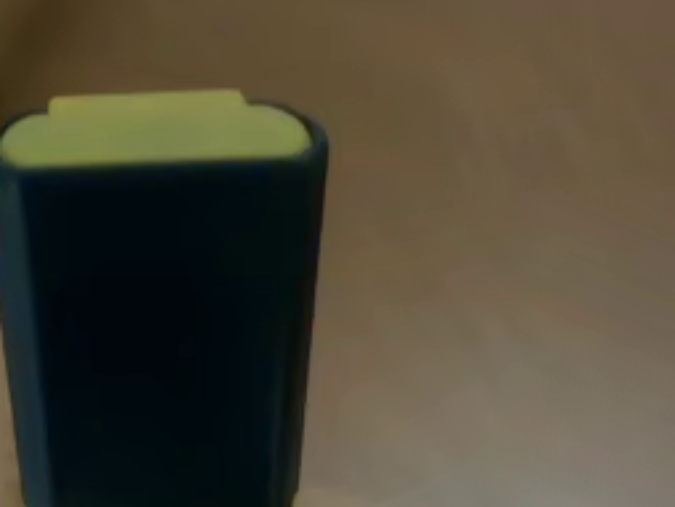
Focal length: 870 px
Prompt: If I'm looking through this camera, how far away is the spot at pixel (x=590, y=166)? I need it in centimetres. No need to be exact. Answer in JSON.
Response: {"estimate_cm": 30}

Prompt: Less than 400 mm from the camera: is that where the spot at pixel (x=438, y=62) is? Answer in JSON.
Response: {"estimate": true}

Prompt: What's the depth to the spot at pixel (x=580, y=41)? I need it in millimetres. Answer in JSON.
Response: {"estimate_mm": 296}

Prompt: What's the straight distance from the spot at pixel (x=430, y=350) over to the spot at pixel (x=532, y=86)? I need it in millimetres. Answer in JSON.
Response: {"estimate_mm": 90}

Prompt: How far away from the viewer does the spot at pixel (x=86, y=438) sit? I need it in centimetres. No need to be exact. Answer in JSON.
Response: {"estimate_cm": 7}

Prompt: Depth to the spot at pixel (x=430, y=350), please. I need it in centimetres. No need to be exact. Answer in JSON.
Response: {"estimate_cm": 30}

